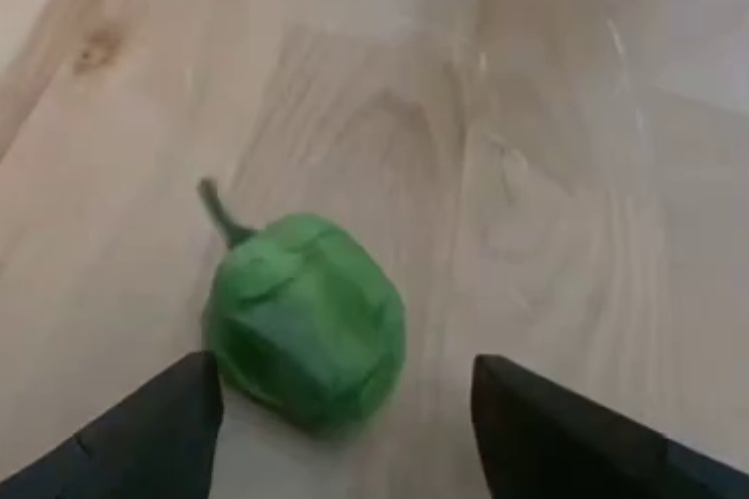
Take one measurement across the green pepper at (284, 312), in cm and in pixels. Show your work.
Real size ≈ 3.4 cm
Endpoints: (211, 288), (404, 354)
Apparent size = √((404 - 211)² + (354 - 288)²) = 204 px
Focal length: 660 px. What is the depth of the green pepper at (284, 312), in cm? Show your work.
Depth = focal length · real size / apparent size = 660 · 3.4 / 204 = 11.0 cm
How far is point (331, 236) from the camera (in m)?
0.114
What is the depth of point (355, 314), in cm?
10.8
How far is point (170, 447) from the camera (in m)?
0.079
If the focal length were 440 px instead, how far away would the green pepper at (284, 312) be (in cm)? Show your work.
Depth = focal length · real size / apparent size = 440 · 3.4 / 204 = 7.3 cm
